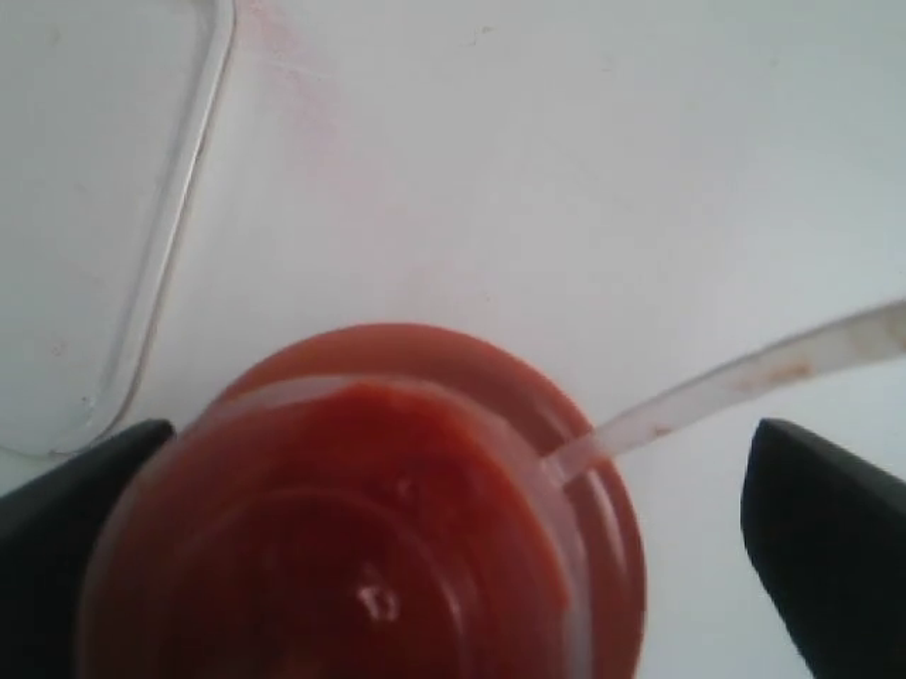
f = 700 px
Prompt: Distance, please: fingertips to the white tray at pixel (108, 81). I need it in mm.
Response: 238 millimeters

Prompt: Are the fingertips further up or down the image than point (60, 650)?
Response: up

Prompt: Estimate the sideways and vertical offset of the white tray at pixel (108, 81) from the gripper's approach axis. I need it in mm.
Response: left: 132 millimeters, then up: 62 millimeters

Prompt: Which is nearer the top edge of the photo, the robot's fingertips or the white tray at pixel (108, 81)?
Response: the white tray at pixel (108, 81)

